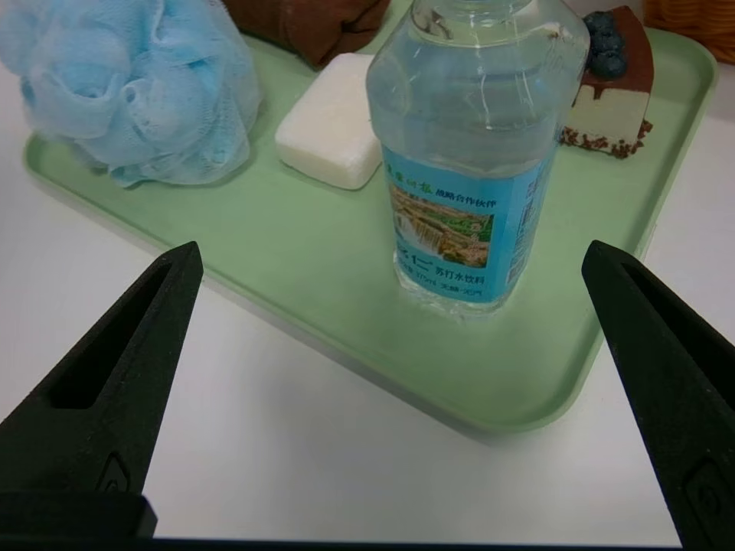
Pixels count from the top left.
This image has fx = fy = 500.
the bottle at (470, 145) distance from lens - 5.6 inches
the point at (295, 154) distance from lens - 11.2 inches
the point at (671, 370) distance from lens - 3.3 inches
